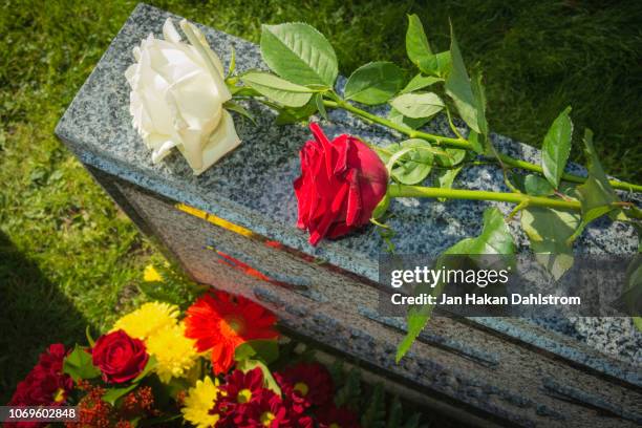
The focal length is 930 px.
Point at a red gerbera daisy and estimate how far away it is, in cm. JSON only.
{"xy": [227, 325], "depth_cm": 76.4}
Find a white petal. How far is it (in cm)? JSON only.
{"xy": [219, 143], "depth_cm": 60.3}
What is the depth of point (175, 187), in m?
0.628
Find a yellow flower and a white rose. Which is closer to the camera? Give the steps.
Yellow flower: at (148, 320), depth ≈ 77.4 cm
White rose: at (180, 98), depth ≈ 55.2 cm
Comparison: 55.2 < 77.4
Closer: white rose
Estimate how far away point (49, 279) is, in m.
0.998
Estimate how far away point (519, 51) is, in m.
0.968
